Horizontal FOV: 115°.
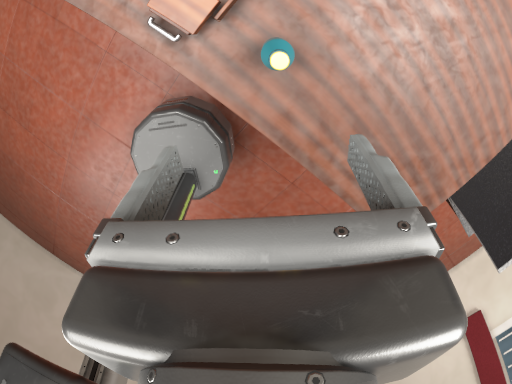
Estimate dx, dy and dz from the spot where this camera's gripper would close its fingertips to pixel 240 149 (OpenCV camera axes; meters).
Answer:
(-0.093, -0.216, 1.275)

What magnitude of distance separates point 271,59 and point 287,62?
0.071 feet

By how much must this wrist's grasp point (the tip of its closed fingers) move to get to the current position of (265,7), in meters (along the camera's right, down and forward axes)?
(0.013, -0.320, 0.232)

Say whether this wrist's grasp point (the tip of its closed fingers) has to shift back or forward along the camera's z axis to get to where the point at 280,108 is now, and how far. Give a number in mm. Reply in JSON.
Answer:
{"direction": "forward", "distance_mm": 356}

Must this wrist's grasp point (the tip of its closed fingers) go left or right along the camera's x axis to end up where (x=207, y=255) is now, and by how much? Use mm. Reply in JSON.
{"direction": "left", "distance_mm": 18}

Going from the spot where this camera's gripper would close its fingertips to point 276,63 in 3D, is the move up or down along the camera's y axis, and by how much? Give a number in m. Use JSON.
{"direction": "up", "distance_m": 0.146}

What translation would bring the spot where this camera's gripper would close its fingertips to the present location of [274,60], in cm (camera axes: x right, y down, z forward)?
(2.0, -14.9, 14.7)

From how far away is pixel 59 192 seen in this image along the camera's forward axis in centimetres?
171.0

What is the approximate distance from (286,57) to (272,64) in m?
0.021

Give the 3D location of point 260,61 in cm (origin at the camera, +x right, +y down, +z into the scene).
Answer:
(0.9, -25.7, 46.0)

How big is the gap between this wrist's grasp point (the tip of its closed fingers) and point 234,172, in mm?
1379

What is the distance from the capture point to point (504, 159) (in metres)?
0.722

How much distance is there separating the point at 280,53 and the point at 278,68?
21 mm

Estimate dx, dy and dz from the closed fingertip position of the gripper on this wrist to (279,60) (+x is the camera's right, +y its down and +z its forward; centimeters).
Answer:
(2.7, -14.9, 14.7)

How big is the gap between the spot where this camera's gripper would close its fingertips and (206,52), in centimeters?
39.7

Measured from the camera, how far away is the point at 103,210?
1791 millimetres

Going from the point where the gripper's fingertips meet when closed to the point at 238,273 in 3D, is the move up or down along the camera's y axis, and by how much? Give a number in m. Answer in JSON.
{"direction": "down", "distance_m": 0.047}

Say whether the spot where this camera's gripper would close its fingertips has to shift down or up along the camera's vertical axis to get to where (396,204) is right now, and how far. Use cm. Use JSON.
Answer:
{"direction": "down", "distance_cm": 3.1}

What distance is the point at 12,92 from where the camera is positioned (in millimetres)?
1170

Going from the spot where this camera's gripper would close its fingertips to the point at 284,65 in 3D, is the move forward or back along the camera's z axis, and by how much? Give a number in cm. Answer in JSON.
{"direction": "forward", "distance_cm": 15.1}
